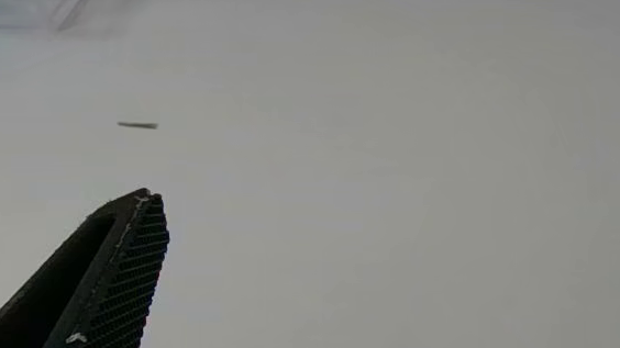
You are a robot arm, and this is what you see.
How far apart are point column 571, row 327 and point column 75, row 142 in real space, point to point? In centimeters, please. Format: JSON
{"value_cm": 28.5}
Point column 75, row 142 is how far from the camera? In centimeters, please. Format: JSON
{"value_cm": 41.8}
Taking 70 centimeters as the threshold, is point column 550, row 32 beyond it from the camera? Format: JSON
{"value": false}
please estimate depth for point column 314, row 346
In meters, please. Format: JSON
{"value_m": 0.292}
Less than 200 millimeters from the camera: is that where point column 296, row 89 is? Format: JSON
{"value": false}
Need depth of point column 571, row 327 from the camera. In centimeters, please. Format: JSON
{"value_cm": 29.0}
